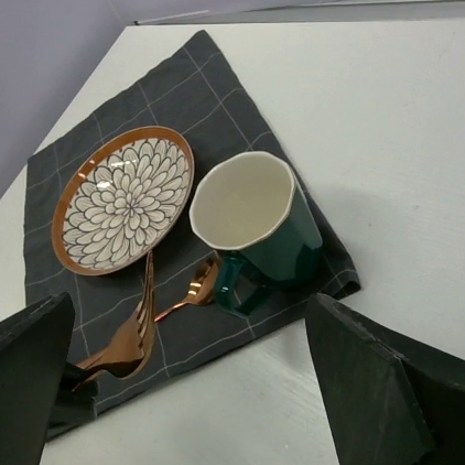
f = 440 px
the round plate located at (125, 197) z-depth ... 0.549 m
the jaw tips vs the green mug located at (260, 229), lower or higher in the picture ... lower
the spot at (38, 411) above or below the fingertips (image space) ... below
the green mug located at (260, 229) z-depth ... 0.304 m
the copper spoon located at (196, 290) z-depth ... 0.413 m
